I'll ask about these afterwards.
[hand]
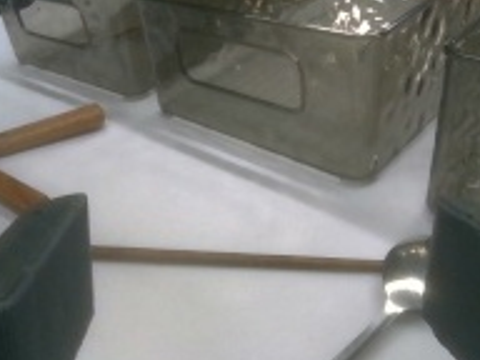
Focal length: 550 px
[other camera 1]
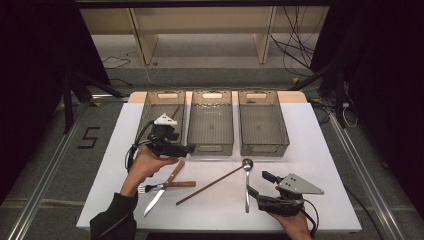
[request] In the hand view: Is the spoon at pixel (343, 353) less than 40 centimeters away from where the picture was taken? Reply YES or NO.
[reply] YES
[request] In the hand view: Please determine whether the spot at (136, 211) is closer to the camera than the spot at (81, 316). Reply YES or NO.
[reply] NO
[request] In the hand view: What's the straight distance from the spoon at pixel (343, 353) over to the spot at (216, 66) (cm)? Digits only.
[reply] 16.2
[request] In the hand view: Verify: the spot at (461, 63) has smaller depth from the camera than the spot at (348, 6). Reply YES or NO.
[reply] YES
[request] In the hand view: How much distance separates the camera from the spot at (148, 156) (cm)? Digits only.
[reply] 31.0
